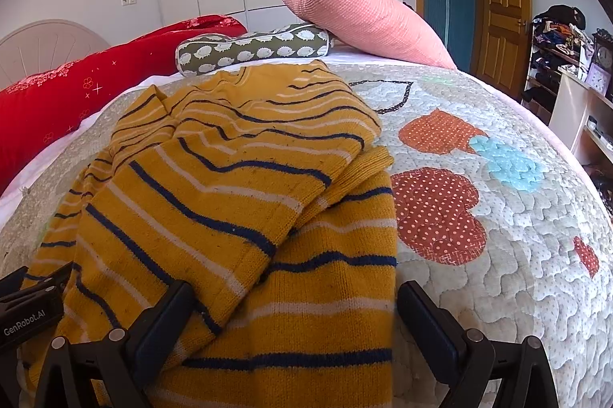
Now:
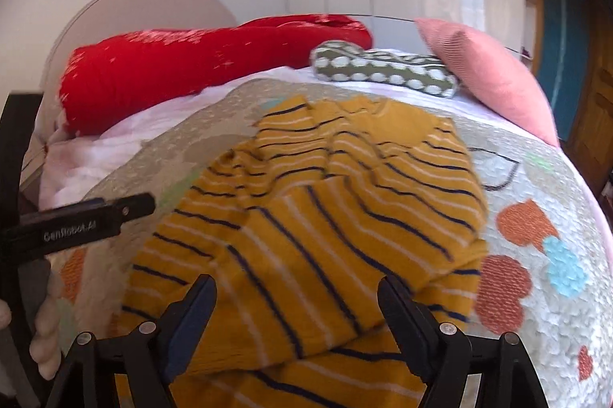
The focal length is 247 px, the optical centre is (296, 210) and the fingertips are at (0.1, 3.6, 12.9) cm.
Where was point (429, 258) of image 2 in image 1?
[297, 191]
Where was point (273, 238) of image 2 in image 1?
[98, 235]
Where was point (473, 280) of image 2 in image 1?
[383, 202]
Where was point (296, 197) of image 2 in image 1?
[119, 177]
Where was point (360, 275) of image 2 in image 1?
[195, 243]
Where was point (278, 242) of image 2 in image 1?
[103, 236]
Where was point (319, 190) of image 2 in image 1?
[145, 161]
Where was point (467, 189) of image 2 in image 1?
[342, 104]
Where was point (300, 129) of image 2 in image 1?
[153, 120]
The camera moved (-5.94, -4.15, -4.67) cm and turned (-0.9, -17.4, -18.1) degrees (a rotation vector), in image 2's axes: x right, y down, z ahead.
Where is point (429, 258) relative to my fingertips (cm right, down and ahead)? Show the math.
In image 1: (297, 191)
Lens distortion: too large to triangulate
Depth ~ 16.1 cm
Right of the camera ~ 9.8 cm
Down from the camera ~ 3.6 cm
From the fingertips = (right, down, depth) - fingertips = (9.8, 3.6, 16.1) - (0.1, 3.6, 12.9) = (9.7, 0.0, 3.2) cm
If I closed now, would that point be between the fingertips? no
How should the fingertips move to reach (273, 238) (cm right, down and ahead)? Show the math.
In image 1: (98, 235)
Lens distortion: too large to triangulate
Depth ~ 18.4 cm
Right of the camera = (x - centre x) * depth / focal length = (273 - 296) * 18.4 / 247 = -1.7 cm
Down from the camera = (y - centre y) * depth / focal length = (238 - 210) * 18.4 / 247 = 2.1 cm
From the fingertips = (right, down, depth) - fingertips = (-1.7, 2.1, 18.4) - (0.1, 3.6, 12.9) = (-1.8, -1.5, 5.5) cm
If I closed now, would that point be between the fingertips? no
